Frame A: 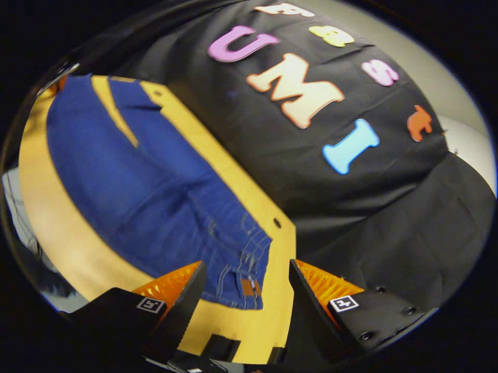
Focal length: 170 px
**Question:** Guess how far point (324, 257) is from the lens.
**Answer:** Around 0.773 m.

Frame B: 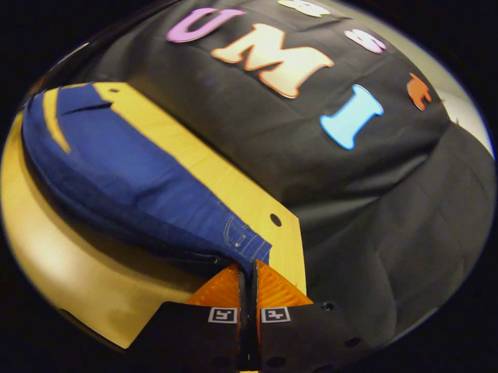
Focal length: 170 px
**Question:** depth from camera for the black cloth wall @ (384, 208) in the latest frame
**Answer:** I'd say 0.574 m.

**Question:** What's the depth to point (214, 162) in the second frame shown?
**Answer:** It's about 0.516 m away.

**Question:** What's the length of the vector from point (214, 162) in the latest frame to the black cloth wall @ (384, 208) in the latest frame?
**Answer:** Roughly 0.770 m.

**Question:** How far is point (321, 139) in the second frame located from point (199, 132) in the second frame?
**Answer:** 0.399 m or so.

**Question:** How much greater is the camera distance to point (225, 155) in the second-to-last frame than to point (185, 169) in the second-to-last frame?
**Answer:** Roughly 0.278 m farther from the camera.

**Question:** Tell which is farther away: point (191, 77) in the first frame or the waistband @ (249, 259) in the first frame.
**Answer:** Farther: point (191, 77) in the first frame

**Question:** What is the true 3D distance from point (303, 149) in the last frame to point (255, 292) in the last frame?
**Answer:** Somewhere around 0.503 m.

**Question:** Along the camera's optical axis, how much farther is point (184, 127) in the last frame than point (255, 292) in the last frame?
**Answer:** 0.420 m farther.

